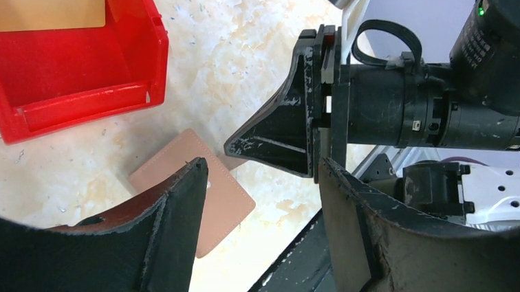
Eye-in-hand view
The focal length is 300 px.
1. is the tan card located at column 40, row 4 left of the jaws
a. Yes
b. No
a
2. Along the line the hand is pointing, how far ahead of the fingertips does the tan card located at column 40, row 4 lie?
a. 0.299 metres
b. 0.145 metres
b
